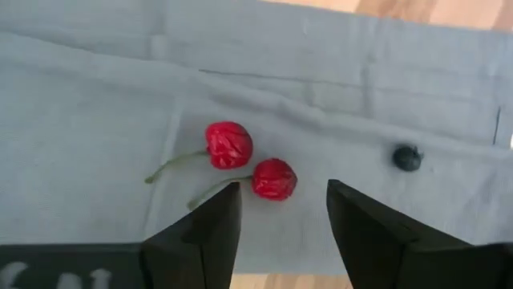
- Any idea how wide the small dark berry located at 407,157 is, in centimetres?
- 1.6 centimetres.
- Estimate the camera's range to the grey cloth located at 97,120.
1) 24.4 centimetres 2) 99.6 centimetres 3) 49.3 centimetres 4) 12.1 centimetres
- 4)
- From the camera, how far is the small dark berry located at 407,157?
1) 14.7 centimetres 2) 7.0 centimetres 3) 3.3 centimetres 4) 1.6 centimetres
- 1)
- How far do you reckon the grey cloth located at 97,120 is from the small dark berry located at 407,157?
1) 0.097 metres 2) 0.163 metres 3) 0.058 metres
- 2)
